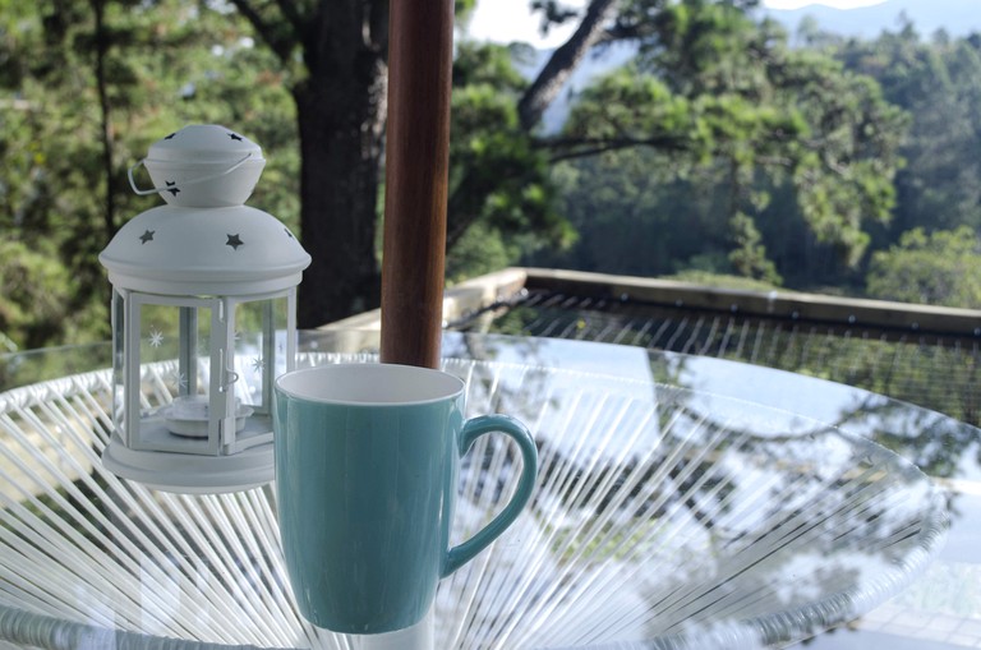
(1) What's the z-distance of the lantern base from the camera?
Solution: approx. 860 millimeters
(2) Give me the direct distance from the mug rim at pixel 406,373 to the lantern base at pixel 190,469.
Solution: approx. 131 millimeters
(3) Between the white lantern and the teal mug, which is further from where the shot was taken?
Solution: the white lantern
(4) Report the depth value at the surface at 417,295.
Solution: approx. 929 millimeters
